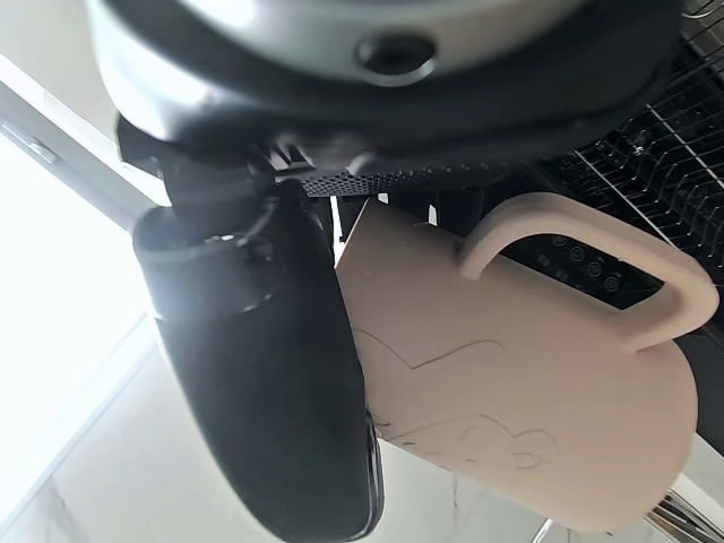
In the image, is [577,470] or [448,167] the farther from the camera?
[577,470]

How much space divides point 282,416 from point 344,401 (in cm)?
1.4

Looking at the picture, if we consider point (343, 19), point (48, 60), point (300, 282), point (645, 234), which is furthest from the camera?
point (48, 60)

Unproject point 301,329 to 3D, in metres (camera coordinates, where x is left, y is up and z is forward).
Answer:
(0.011, -0.009, 0.065)

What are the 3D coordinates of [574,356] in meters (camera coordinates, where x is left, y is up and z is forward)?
(-0.057, -0.019, 0.091)

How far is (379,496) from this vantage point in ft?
0.28

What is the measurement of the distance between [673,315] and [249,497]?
107mm

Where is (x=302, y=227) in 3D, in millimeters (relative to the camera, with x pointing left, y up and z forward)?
(11, 10, 61)

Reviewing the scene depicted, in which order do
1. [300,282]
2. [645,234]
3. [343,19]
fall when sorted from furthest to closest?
[645,234] > [300,282] > [343,19]

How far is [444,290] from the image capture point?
0.09 m

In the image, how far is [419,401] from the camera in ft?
0.30

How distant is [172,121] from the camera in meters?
0.05

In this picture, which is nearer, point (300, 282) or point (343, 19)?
point (343, 19)

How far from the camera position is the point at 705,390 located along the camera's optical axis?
363mm

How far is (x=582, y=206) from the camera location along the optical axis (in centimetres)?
8.5

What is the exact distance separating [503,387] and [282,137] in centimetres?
8.1

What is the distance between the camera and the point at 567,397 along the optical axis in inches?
3.61

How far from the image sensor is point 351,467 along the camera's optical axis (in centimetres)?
7.4

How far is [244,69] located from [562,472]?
117mm

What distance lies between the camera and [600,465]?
0.09 m

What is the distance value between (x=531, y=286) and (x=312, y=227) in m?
0.07

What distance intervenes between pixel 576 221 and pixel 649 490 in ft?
0.25

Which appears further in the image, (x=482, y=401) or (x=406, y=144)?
(x=482, y=401)
